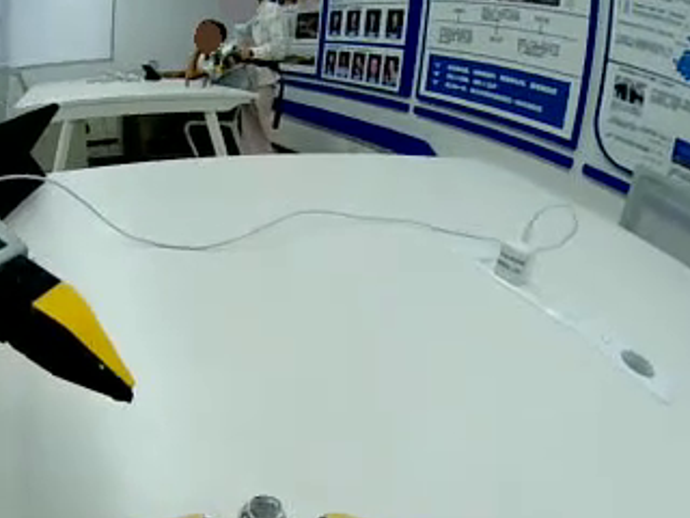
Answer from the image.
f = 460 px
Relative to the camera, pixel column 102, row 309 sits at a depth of 12 inches.
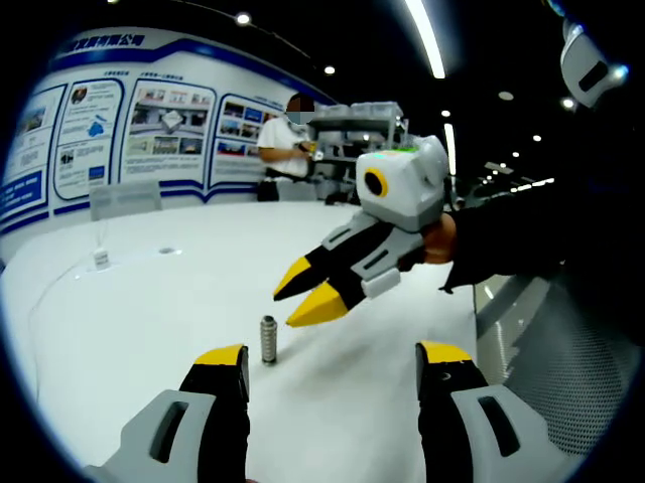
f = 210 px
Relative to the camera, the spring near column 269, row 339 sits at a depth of 7 inches.
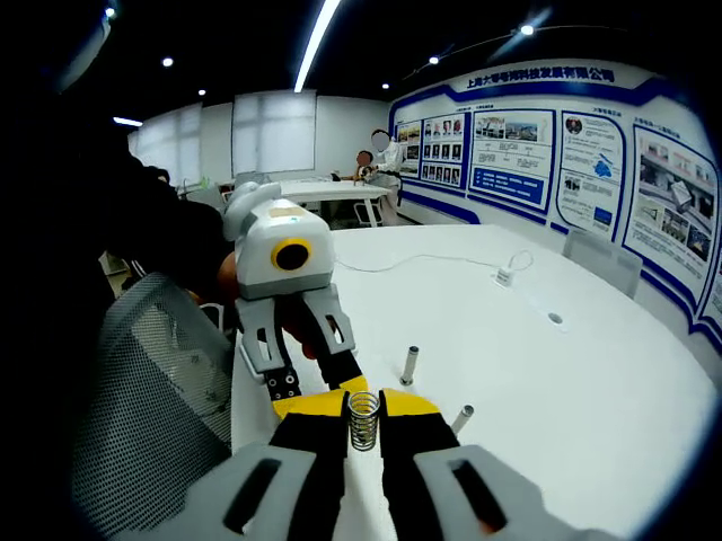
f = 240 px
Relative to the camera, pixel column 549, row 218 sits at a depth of 67 inches.
